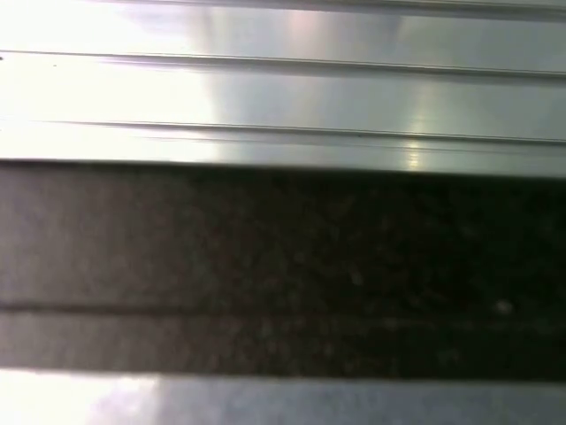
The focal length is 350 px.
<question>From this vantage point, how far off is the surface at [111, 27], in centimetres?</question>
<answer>roughly 20.3 cm</answer>
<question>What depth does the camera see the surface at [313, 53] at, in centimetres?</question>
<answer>roughly 20.4 cm</answer>
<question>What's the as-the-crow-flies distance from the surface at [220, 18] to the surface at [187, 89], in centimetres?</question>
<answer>roughly 4.6 cm</answer>
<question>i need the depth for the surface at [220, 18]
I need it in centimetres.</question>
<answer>roughly 20.4 cm</answer>
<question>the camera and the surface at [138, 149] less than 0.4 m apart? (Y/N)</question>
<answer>Y</answer>
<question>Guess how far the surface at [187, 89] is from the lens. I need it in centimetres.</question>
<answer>roughly 20.4 cm</answer>
